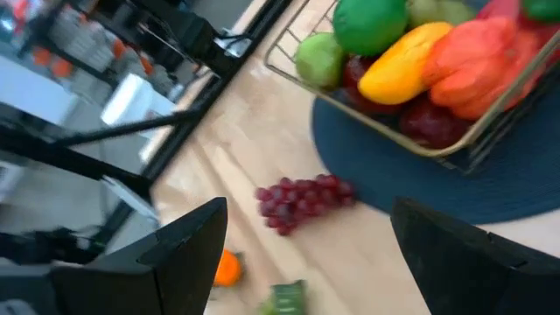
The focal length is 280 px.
Q: Estimate how far the green fruit located at (370, 21) sits to the left or right of the gripper tips. Give it in centimetres.
A: right by 7.4 cm
Q: How far forward until the jaws are level with the green fruit located at (370, 21)? Give it in centimetres.
A: 20.0 cm
Q: In the gripper frame, how far must I translate up or down so I'm aligned with the green fruit located at (370, 21)? Give it in centimetres.
A: up by 8.4 cm
